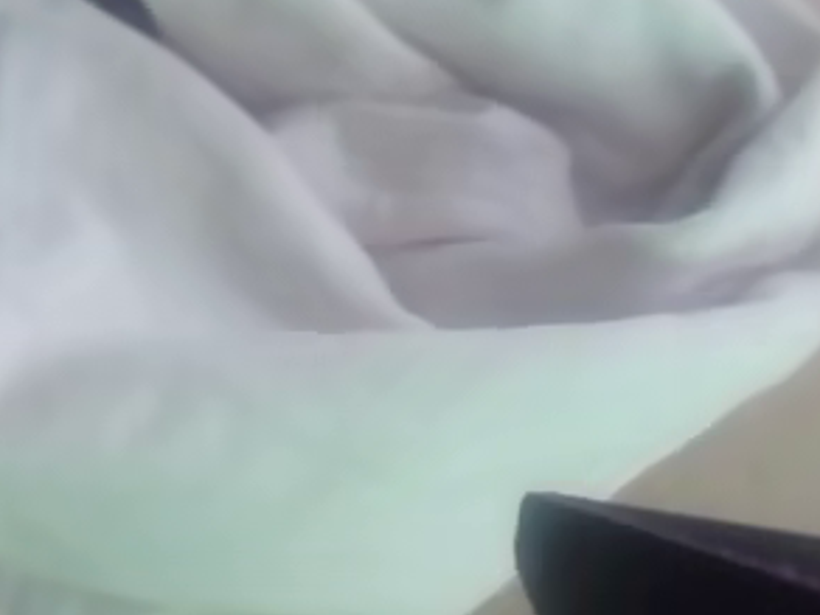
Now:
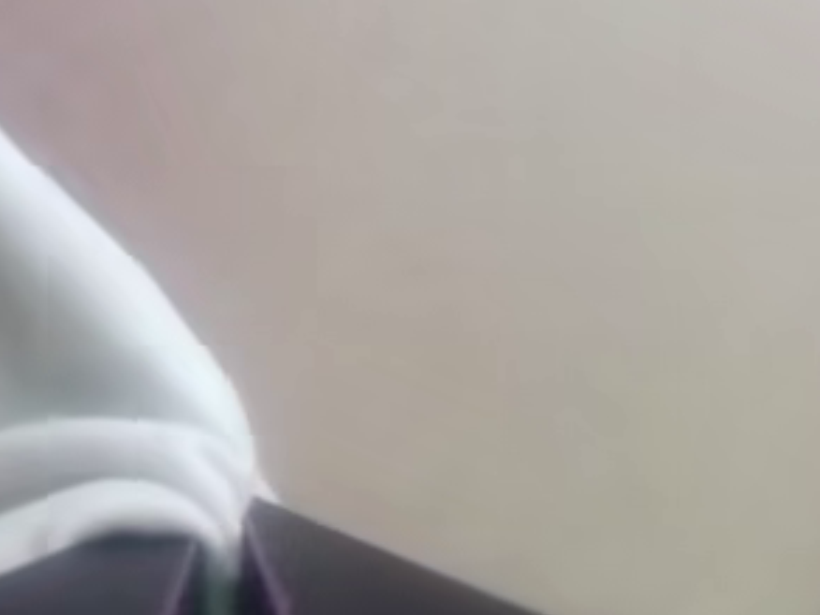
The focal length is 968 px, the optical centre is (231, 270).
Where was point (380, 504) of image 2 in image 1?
out of view
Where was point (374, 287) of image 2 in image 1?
out of view
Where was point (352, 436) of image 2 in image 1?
out of view
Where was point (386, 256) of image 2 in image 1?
out of view
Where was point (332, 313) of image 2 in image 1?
out of view
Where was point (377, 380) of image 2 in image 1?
out of view
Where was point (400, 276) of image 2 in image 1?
out of view
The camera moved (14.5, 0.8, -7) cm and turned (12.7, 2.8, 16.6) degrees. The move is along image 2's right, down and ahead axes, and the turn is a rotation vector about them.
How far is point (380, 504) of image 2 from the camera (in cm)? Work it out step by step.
In image 1: out of view, so can't triangulate
Depth ≈ 26.7 cm
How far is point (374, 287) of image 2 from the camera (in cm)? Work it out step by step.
In image 1: out of view, so can't triangulate
Depth ≈ 28.6 cm
